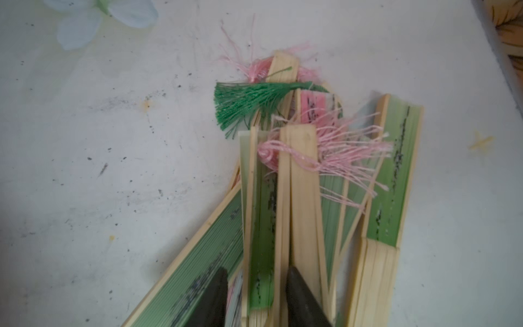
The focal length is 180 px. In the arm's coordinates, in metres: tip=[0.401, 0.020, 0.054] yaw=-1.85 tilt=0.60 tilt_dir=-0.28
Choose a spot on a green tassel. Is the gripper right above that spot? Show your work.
Green tassel: pixel (238, 98)
Going straight down, the gripper lands at: (258, 248)
Gap right in the image ≈ -0.017 m
Gap up in the image ≈ 0.113 m
Image right, in the arm's axes = (cos(yaw), sin(yaw)) = (cos(-1.85), sin(-1.85)) = (-0.276, -0.961)
Image up, in the arm's axes = (-sin(yaw), cos(yaw)) = (0.961, -0.276)
Move = gap right × image right + gap up × image up = -0.017 × (-0.276, -0.961) + 0.113 × (0.961, -0.276) = (0.113, -0.015) m
Goal = tip + move = (0.401, 0.020) + (0.113, -0.015) = (0.514, 0.005) m
Length of the move = √(0.113² + (-0.015)²) = 0.114 m
Lined up (within 0.02 m)? 0.114 ≥ 0.02, so no
